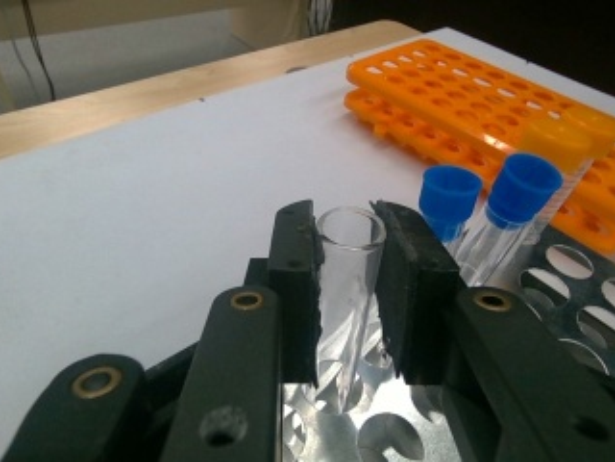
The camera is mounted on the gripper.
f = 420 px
Input: please estimate depth for the surface at (510, 112)
(in centimeters) A rough figure will do. Answer in a sentence.
Output: The photo places the surface at (510, 112) at a depth of 32 cm.
Input: distance camera the surface at (577, 424)
(in centimeters) A rough figure will do. Answer in a sentence.
Output: From the lens, the surface at (577, 424) is about 5 cm away.
Input: The surface at (500, 174) is how far from the camera? (in centimeters) A rough figure will do. Answer in a sentence.
Output: Along the camera's viewing axis, the surface at (500, 174) is 12 cm out.
